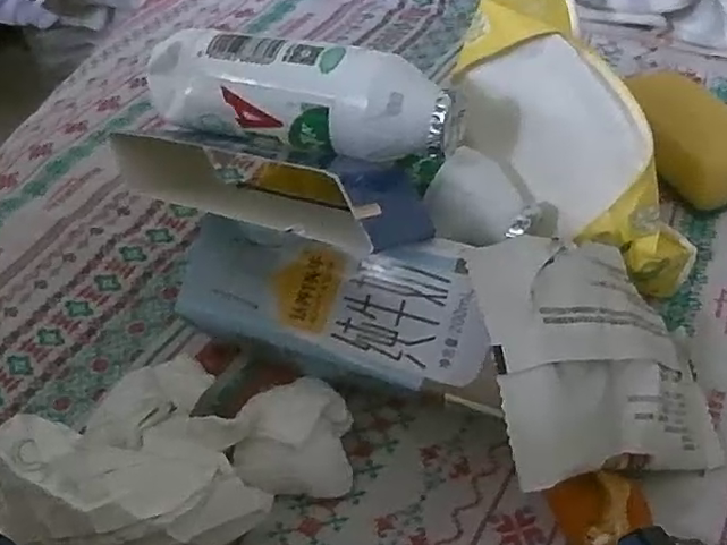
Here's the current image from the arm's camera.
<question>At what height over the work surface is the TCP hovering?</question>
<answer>2.9 inches</answer>
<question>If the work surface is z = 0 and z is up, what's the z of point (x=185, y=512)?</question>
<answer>1.4 inches</answer>
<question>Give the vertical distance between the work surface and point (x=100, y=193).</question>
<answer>0.0 inches</answer>
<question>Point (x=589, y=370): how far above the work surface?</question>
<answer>1.6 inches</answer>
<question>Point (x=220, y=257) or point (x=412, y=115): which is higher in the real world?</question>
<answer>point (x=412, y=115)</answer>
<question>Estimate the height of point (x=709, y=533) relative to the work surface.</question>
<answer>0.0 inches</answer>
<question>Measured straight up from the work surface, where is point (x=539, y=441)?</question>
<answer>1.5 inches</answer>
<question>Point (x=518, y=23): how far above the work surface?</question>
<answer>3.7 inches</answer>
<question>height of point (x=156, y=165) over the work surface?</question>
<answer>2.9 inches</answer>
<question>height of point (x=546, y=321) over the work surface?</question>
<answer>2.1 inches</answer>
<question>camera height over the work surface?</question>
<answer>7.7 inches</answer>
